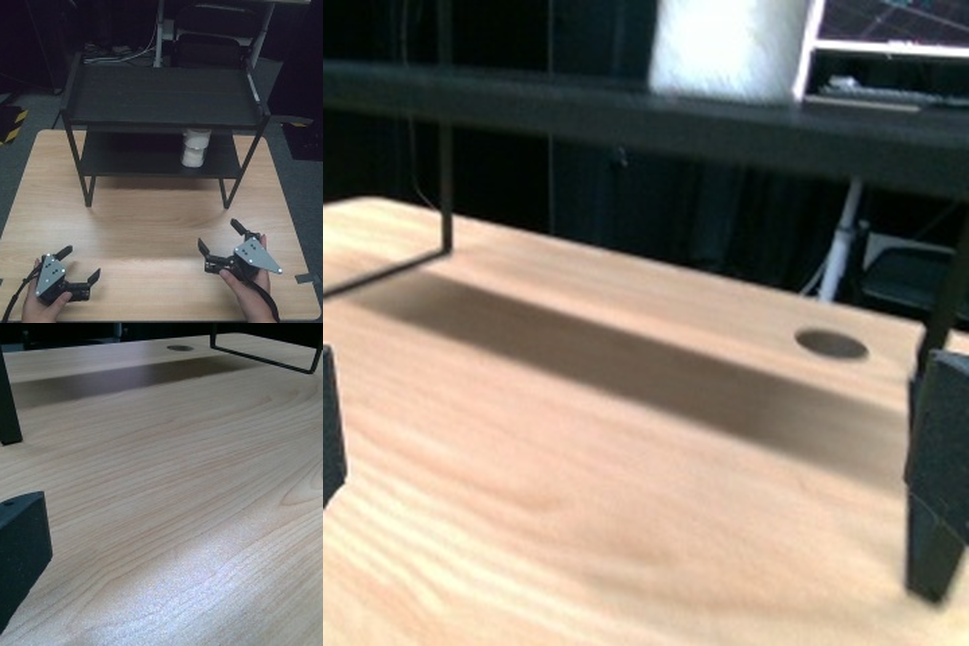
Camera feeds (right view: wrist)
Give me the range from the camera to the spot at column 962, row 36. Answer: I'd estimate 1492mm.
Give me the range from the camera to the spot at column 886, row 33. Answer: I'd estimate 1529mm.
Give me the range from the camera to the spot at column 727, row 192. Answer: I'd estimate 1838mm.
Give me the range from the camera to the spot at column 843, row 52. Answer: I'd estimate 1589mm.
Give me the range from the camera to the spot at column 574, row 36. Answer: I'd estimate 1359mm.
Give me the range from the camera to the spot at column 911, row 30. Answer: I'd estimate 1514mm.
